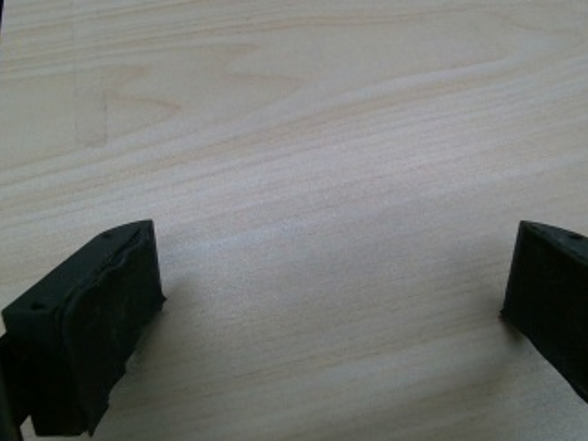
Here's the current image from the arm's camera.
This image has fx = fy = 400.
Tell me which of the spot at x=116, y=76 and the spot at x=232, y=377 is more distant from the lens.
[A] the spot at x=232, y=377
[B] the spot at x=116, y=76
[B]
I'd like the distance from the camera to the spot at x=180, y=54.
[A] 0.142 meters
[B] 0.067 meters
[A]
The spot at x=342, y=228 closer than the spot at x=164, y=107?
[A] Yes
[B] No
[A]
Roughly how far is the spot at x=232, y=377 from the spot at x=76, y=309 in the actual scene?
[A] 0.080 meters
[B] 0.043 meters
[B]
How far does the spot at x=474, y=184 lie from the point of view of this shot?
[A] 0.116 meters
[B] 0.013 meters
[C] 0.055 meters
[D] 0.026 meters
[A]
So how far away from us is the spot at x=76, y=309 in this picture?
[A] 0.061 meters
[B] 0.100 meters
[A]
